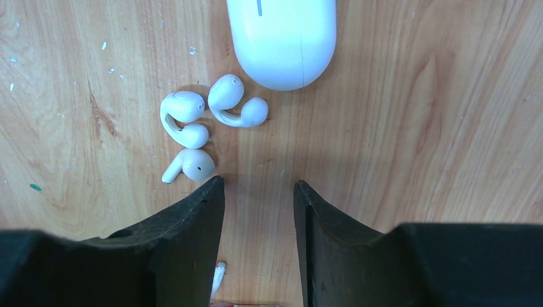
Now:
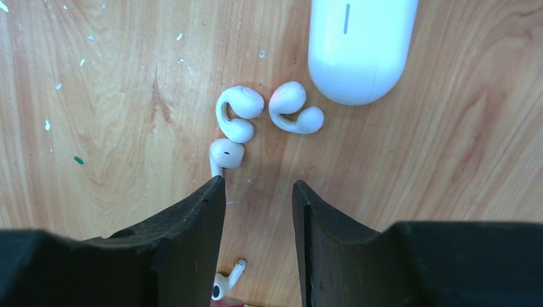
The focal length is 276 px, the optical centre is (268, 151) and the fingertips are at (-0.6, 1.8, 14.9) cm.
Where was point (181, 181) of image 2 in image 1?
[142, 193]
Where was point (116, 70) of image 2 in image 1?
[48, 89]
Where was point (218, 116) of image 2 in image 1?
[164, 123]
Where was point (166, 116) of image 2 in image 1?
[111, 129]
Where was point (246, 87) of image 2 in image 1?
[182, 89]
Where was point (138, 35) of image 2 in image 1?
[61, 50]
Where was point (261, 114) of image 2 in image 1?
[205, 113]
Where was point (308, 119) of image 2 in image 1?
[251, 112]
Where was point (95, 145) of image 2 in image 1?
[47, 170]
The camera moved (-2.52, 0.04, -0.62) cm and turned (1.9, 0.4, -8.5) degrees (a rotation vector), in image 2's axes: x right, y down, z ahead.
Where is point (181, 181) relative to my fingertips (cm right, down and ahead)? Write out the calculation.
Match in image 1: (142, 193)
Lens distortion: small
With the camera's turn undone = (142, 193) rotated by (-1.9, -0.4, 8.5) degrees = (134, 183)
Disparity in x = 134 - 181 = -47 px
Pixels from centre = 134 - 268 = -134 px
Depth = (focal length * move right - pixels from centre * move ahead) / disparity = (276 * (-2.52) - (-134) * (-0.62)) / (-47) = (-695.52 - 83.08) / (-47) = -778.6 / (-47) = 16.6 cm
Right of the camera = (x - centre x) * depth / focal length = (181 - 268) * 16.6 / 276 = -5.2 cm
Down from the camera = (y - centre y) * depth / focal length = (181 - 151) * 16.6 / 276 = 1.8 cm
Offset = (right, down, depth) - fingertips = (-5.2, 1.8, 16.6) - (-0.6, 1.8, 14.9) = (-4.6, 0.0, 1.7) cm
If I closed now, would that point be between the fingertips? maybe
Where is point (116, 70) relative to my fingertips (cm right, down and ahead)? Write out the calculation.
Match in image 1: (48, 89)
Lens distortion: small
With the camera's turn undone = (48, 89) rotated by (-1.9, -0.4, 8.5) degrees = (58, 66)
Disparity in x = 58 - 116 = -58 px
Pixels from centre = 58 - 268 = -210 px
Depth = (focal length * move right - pixels from centre * move ahead) / disparity = (276 * (-2.52) - (-210) * (-0.62)) / (-58) = (-695.52 - 130.2) / (-58) = -825.72 / (-58) = 14.2 cm
Right of the camera ≈ -7.9 cm
Down from the camera ≈ -4.3 cm
Offset = (right, down, depth) - fingertips = (-7.9, -4.3, 14.2) - (-0.6, 1.8, 14.9) = (-7.3, -6.1, -0.7) cm
If I closed now, would that point be between the fingertips? no
